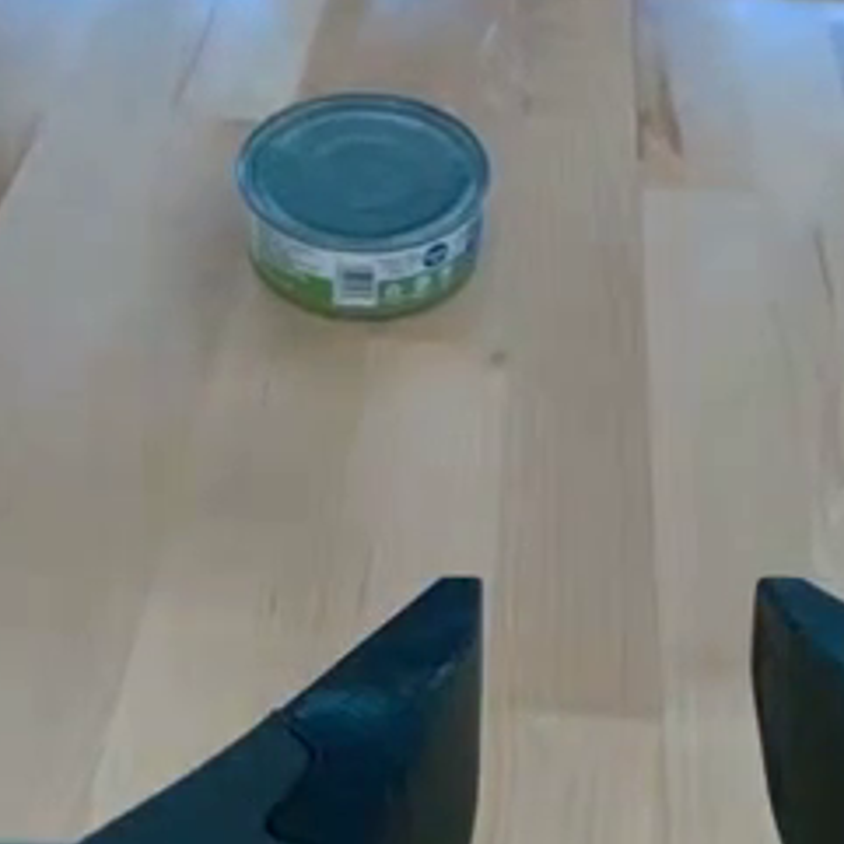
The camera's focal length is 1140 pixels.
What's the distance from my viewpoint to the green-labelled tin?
About 0.380 metres.
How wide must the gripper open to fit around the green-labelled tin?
Looks like 0.075 metres.
